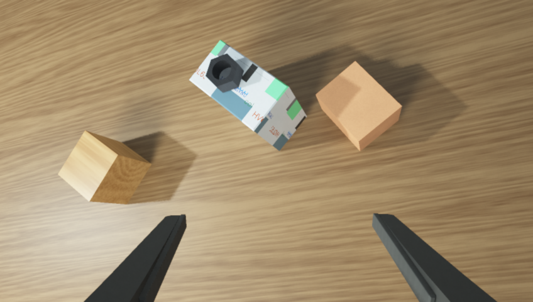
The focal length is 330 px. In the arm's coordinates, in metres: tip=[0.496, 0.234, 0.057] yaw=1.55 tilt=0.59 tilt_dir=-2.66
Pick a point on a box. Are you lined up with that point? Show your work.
Box: pixel (254, 98)
Where the gripper would land: (327, 221)
Offset right in the picture ~ -0.034 m
Offset up in the picture ~ 0.073 m
Picture right, in the arm's axes = (cos(yaw), sin(yaw)) = (cos(1.55), sin(1.55)) = (0.021, 1.000)
Picture up, in the arm's axes = (-sin(yaw), cos(yaw)) = (-1.000, 0.021)
Move = offset right * picture right + offset up * picture up = -0.034 * (0.021, 1.000) + 0.073 * (-1.000, 0.021) = (-0.074, -0.032) m
Goal = tip + move = (0.496, 0.234) + (-0.074, -0.032) = (0.422, 0.202) m
Distance to move = sqrt((-0.074)**2 + (-0.032)**2) = 0.081 m
Lined up (within 0.02 m)? 0.081 >= 0.02, so no
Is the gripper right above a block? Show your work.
Block: pixel (359, 106)
Where the gripper would land: (327, 221)
Offset right in the picture ~ 0.028 m
Offset up in the picture ~ 0.072 m
Picture right, in the arm's axes = (cos(yaw), sin(yaw)) = (cos(1.55), sin(1.55)) = (0.021, 1.000)
Picture up, in the arm's axes = (-sin(yaw), cos(yaw)) = (-1.000, 0.021)
Move = offset right * picture right + offset up * picture up = 0.028 * (0.021, 1.000) + 0.072 * (-1.000, 0.021) = (-0.071, 0.030) m
Goal = tip + move = (0.496, 0.234) + (-0.071, 0.030) = (0.425, 0.264) m
Distance to move = sqrt((-0.071)**2 + 0.030**2) = 0.077 m
Lined up (within 0.02 m)? 0.077 >= 0.02, so no
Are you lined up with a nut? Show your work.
Nut: pixel (220, 66)
Where the gripper would land: (327, 221)
Offset right in the picture ~ -0.054 m
Offset up in the picture ~ 0.095 m
Picture right, in the arm's axes = (cos(yaw), sin(yaw)) = (cos(1.55), sin(1.55)) = (0.021, 1.000)
Picture up, in the arm's axes = (-sin(yaw), cos(yaw)) = (-1.000, 0.021)
Move = offset right * picture right + offset up * picture up = -0.054 * (0.021, 1.000) + 0.095 * (-1.000, 0.021) = (-0.096, -0.052) m
Goal = tip + move = (0.496, 0.234) + (-0.096, -0.052) = (0.400, 0.182) m
Distance to move = sqrt((-0.096)**2 + (-0.052)**2) = 0.109 m
Lined up (within 0.02 m)? 0.109 >= 0.02, so no
